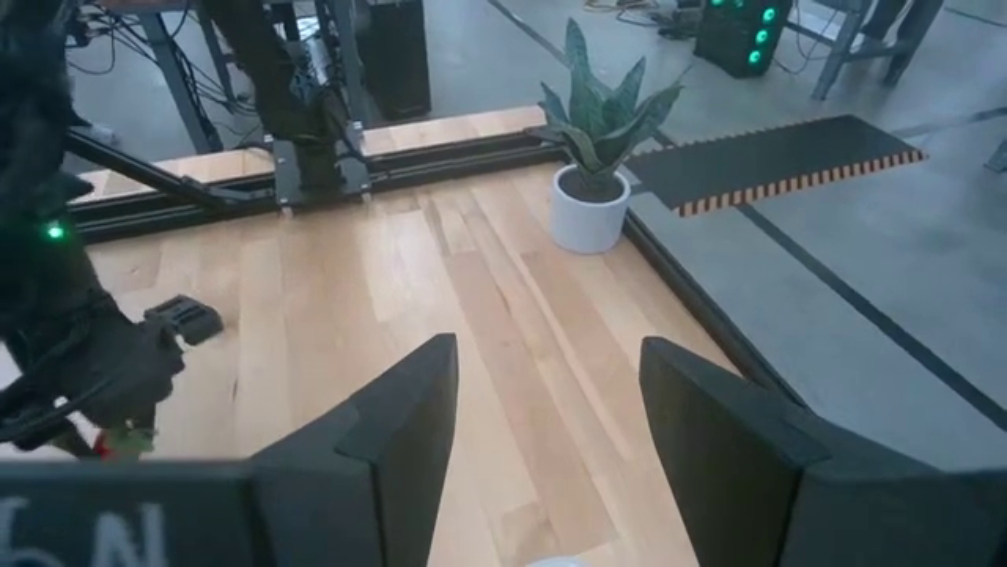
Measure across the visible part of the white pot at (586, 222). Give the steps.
True size ≈ 8.9 cm
Opposite edges: (551, 204), (623, 216)
Size in the image = sqrt((623 - 551)^2 + (216 - 204)^2) = 73 px
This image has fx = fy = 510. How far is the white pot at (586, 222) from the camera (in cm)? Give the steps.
Distance = focal length * true size / size in the image = 510 * 8.9 / 73 = 62.2 cm
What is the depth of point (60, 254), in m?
0.311
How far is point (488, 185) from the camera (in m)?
0.764
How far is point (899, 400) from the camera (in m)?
1.539
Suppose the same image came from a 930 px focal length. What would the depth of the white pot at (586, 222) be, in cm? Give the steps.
Distance = focal length * true size / size in the image = 930 * 8.9 / 73 = 113.4 cm
